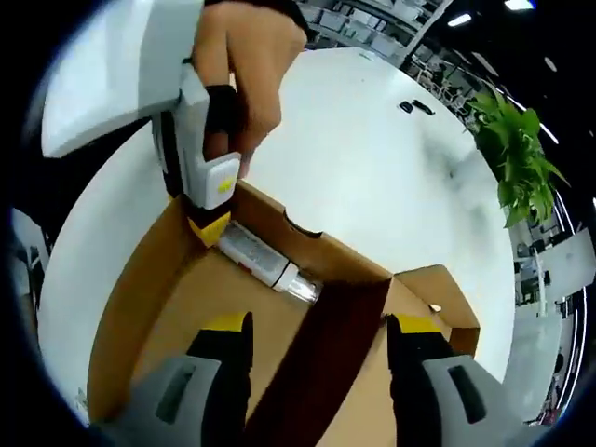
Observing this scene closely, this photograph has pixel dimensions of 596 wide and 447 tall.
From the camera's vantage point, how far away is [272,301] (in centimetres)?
18.1

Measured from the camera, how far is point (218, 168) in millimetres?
79

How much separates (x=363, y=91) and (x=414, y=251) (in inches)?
19.06

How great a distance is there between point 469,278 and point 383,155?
1.060 ft

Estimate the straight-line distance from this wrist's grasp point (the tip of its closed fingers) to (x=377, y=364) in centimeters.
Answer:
5.5

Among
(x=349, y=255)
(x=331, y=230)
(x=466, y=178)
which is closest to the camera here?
(x=349, y=255)

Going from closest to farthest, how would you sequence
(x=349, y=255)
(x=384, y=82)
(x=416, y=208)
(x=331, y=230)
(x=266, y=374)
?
(x=349, y=255), (x=266, y=374), (x=331, y=230), (x=416, y=208), (x=384, y=82)

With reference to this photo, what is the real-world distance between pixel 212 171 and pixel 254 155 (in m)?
0.183

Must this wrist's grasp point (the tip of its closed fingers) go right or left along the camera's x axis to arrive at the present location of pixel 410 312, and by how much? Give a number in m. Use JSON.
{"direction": "right", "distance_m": 0.066}

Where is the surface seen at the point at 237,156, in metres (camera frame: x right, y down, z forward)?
(-0.036, -0.034, 0.086)

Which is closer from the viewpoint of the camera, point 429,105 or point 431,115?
point 431,115

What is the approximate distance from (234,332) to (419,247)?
0.293m

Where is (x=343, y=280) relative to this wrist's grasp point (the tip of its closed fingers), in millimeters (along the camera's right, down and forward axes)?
(15, -10, 34)

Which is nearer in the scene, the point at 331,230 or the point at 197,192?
the point at 197,192

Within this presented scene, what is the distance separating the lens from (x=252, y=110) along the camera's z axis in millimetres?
72

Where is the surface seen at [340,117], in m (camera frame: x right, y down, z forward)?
(0.057, -0.223, 0.350)

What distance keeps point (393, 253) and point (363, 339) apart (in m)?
0.167

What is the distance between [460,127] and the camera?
92.5 centimetres

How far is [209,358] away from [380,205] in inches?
11.11

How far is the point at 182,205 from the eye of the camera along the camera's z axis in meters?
0.109

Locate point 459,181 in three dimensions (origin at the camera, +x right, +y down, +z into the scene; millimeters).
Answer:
(405, -128, 417)

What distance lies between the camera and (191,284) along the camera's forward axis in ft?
0.519

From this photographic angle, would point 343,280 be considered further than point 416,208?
No

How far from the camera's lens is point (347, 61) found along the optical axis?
1.963 feet

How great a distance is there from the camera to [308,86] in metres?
0.374

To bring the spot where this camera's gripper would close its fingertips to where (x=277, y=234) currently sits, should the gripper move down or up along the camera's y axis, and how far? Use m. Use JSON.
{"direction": "up", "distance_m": 0.051}

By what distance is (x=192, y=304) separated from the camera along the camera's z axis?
15.1 centimetres
